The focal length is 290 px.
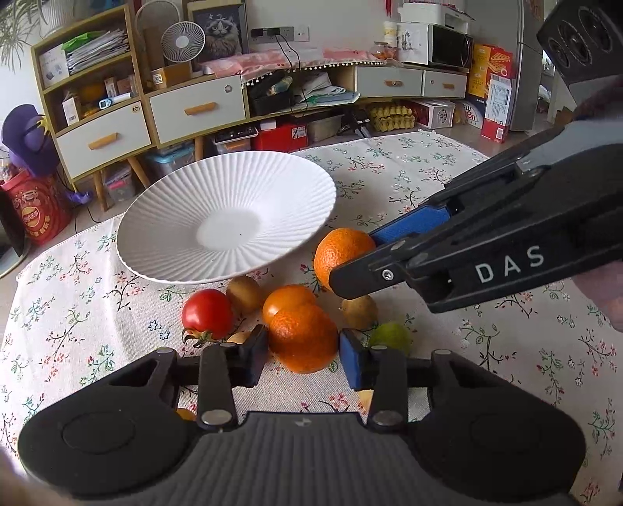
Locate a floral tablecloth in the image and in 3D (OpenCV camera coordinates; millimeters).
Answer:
(415,167), at (163, -143, 381)

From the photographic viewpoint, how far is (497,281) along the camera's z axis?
0.215 feet

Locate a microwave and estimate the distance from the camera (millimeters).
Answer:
(447, 48), 1168 millimeters

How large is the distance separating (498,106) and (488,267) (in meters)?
1.988

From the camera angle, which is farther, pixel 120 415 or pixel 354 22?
pixel 354 22

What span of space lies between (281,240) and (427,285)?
15.8cm

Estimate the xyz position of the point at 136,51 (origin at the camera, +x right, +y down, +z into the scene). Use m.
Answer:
(-0.589, -0.759, 0.685)

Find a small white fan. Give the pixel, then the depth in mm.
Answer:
(182,40), 807 mm

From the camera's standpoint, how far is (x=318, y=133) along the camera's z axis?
1277mm

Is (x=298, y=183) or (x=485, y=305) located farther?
(x=298, y=183)

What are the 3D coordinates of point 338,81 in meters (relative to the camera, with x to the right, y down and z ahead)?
(0.170, -0.893, 1.194)

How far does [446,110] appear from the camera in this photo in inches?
57.32

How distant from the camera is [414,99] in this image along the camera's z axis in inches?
56.51

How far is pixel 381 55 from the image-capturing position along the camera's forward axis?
3.927 feet

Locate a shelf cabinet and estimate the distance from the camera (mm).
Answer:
(97, 113), 733 mm

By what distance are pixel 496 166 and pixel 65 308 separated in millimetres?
370

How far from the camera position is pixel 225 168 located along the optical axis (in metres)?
0.322

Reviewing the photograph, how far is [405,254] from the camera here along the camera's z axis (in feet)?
0.339

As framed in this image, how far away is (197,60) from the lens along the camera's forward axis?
38.37 inches

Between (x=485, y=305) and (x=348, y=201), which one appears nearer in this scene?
(x=485, y=305)

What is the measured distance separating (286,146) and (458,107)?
128.7 centimetres
